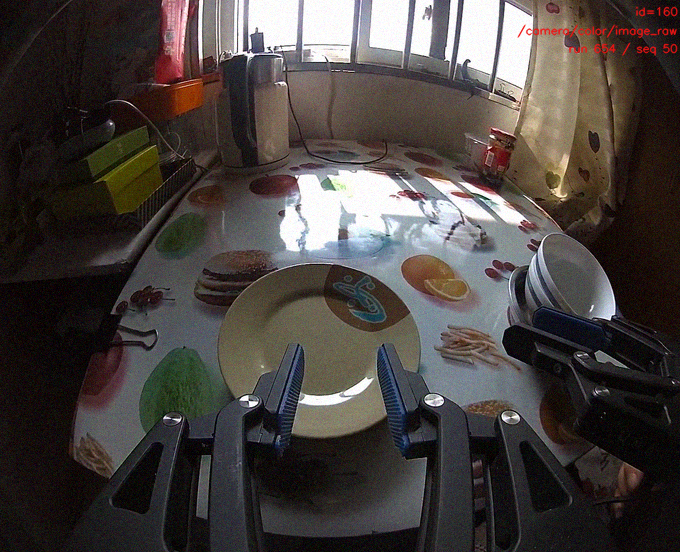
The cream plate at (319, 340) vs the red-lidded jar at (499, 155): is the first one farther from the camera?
no

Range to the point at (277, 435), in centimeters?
7.1 centimetres

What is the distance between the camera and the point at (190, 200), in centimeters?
37.8 centimetres

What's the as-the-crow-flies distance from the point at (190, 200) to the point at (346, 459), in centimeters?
43.4 centimetres

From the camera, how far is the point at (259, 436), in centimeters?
6.8 centimetres

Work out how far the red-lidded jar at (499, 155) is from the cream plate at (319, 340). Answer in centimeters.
54.8 centimetres

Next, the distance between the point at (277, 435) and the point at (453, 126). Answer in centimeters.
82.2 centimetres

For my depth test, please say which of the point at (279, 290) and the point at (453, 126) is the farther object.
the point at (453, 126)

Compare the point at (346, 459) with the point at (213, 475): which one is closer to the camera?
the point at (213, 475)

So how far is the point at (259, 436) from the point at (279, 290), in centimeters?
16.0 centimetres

